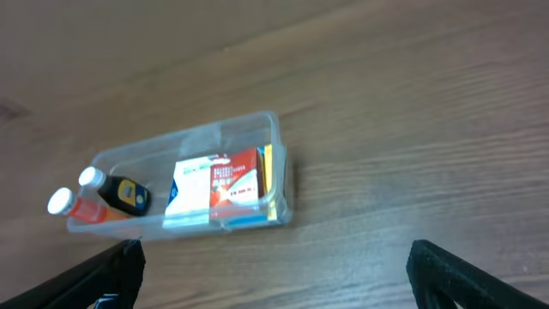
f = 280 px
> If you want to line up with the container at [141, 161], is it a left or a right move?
Left.
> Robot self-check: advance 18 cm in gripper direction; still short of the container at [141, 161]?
Yes.
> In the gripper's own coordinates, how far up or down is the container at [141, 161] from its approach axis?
Down 13.4 cm.
